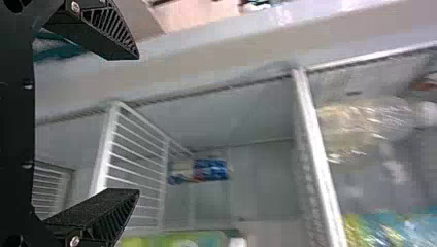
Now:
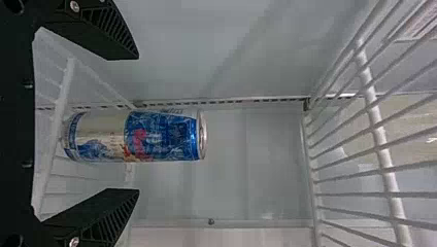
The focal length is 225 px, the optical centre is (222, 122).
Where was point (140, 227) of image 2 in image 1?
[200, 224]
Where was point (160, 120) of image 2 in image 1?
[207, 161]
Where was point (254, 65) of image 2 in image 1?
[251, 126]
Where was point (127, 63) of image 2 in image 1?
[187, 133]
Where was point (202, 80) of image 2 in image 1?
[226, 135]
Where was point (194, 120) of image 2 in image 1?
[225, 162]
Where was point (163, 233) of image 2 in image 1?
[214, 226]
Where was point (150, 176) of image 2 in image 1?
[203, 193]
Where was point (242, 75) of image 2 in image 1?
[247, 130]
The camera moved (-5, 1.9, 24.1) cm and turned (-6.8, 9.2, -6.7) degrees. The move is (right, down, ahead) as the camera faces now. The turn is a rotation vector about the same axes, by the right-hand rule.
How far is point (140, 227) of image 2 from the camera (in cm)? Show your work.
In image 1: (200, 224)
Lens distortion: small
Corrected for the turn = (200, 224) rotated by (6.8, -9.2, 6.7) degrees = (154, 191)
Shift in y = 191 - 227 = -36 px
Pixels from centre = 191 - 122 = 69 px
Depth = (focal length * move down - pixels from centre * move ahead) / shift = (225 * 1.9 - 69 * 24.1) / (-36) = (427.5 - 1662.9) / (-36) = -1235.4 / (-36) = 34.3 cm
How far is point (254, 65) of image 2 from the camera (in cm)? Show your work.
In image 1: (251, 126)
Lens distortion: small
Corrected for the turn = (251, 126) rotated by (6.8, -9.2, 6.7) degrees = (216, 101)
Shift in x = 216 - 254 = -38 px
Pixels from centre = 216 - 222 = -6 px
Depth = (focal length * move right - pixels from centre * move ahead) / shift = (225 * (-5) - (-6) * 24.1) / (-38) = (-1125 - (-144.6)) / (-38) = -980.4 / (-38) = 25.8 cm
